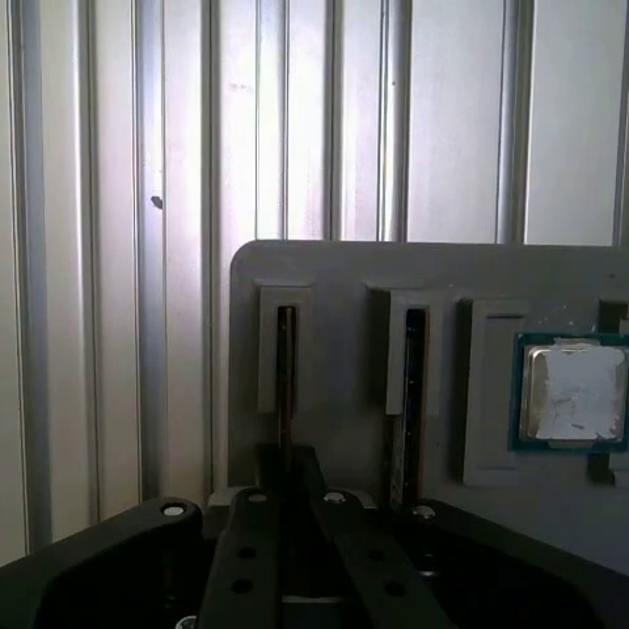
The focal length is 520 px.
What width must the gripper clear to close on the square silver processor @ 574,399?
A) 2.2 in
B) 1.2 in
B) 1.2 in
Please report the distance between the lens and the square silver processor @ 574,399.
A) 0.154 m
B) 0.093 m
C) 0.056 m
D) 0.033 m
A) 0.154 m
